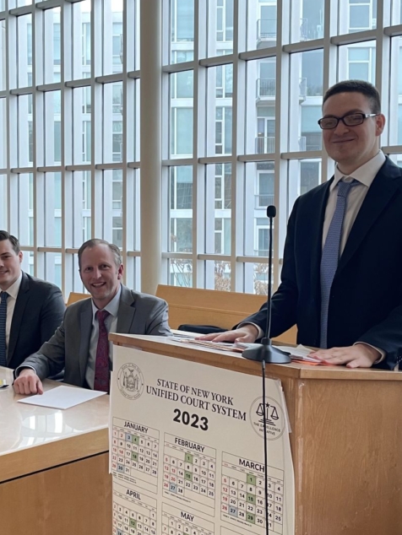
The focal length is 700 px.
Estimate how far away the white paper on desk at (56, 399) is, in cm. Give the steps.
Opposite edges: (18, 400), (105, 393)
True size parallel to the image plane ≈ 33.0 cm
Size in the image = √((105 − 18)² + (400 − 393)²) = 87 px
Distance = focal length × true size ÷ size in the image = 700 × 33.0 ÷ 87 = 265.5 cm
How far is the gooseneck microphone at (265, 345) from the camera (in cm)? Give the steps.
Opposite edges: (268, 205), (284, 363)
True size parallel to the image plane ≈ 28.5 cm
Size in the image = √((284 − 268)² + (363 − 205)²) = 159 px
Distance = focal length × true size ÷ size in the image = 700 × 28.5 ÷ 159 = 125.5 cm
